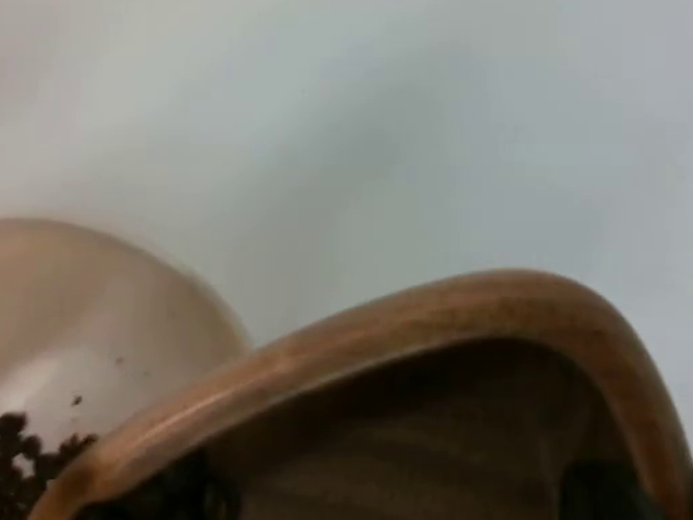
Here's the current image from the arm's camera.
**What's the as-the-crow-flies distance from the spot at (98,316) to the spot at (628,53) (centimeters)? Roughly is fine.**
about 28 centimeters

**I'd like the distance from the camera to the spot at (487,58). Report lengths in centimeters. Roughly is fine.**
about 40 centimeters

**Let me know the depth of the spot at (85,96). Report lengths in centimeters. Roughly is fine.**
about 36 centimeters

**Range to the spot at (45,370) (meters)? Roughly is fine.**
about 0.33 meters

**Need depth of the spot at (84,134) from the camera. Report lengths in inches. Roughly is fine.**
about 14 inches

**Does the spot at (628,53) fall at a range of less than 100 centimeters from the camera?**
yes

